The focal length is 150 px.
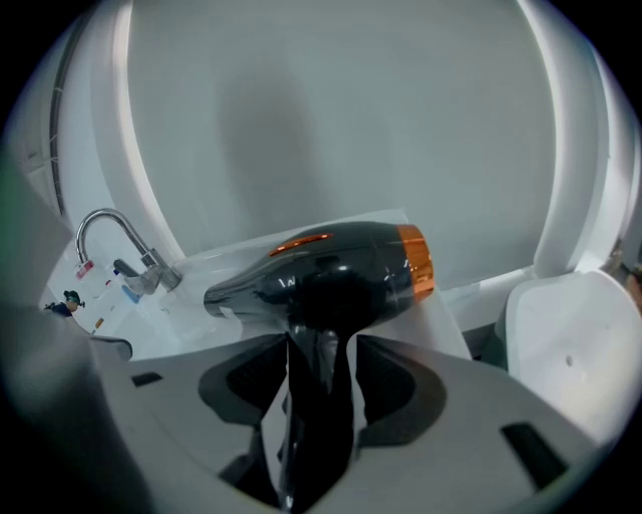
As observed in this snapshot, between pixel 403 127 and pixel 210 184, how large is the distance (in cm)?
49.1

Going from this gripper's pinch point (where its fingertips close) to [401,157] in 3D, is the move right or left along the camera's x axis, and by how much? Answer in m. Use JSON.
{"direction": "right", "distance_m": 0.175}

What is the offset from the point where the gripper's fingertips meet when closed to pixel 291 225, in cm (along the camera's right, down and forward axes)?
(-7.2, -13.5, 27.6)

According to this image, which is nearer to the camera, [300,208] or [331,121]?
[331,121]

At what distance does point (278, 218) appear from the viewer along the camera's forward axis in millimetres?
376

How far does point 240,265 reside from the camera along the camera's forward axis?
255 millimetres

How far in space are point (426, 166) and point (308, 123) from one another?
10.54 inches

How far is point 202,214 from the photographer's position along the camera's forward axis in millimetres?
391

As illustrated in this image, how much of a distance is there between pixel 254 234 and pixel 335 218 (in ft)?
0.771

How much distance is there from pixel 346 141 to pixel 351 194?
0.114 meters

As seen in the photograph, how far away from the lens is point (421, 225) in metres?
0.337

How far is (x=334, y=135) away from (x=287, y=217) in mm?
218

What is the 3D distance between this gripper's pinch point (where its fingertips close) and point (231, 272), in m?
0.232

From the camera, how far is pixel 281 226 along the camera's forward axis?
38.8 cm

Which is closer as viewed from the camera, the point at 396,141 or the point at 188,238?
the point at 396,141

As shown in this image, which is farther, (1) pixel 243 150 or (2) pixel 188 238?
(2) pixel 188 238

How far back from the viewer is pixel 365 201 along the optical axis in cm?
32.8

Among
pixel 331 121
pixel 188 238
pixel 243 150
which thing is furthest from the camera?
pixel 188 238

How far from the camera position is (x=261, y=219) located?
383mm

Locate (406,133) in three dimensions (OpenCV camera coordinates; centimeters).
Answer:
(17.4, -25.4, 23.5)

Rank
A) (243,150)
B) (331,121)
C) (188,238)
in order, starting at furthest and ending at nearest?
(188,238)
(243,150)
(331,121)

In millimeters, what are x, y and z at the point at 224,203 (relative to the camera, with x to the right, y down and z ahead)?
(-273, -150, 367)

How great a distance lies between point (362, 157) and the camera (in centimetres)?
27.7

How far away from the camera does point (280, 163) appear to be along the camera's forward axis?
30.2 centimetres

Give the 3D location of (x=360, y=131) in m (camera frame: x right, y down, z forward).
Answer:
(0.078, -0.254, 0.249)

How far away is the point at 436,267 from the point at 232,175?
2.064ft
